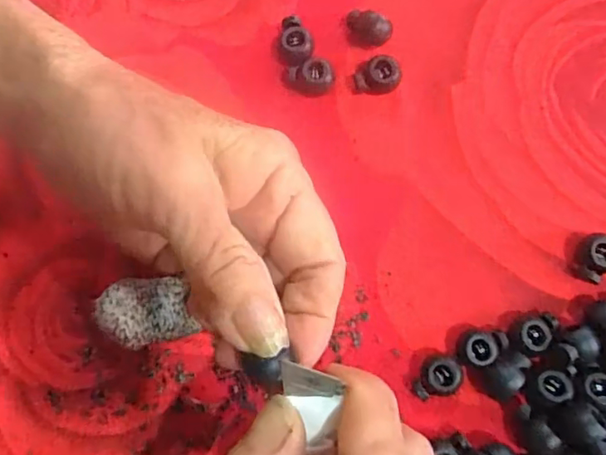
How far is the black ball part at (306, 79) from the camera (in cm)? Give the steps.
Edge pixels: (283, 76), (335, 76)
Real size ≈ 2.2 cm
Size in pixels = 335 − 283 = 52 px
Focal length ≈ 550 px
Depth = focal length × real size / size in pixels = 550 × 2.2 / 52 = 23.3 cm
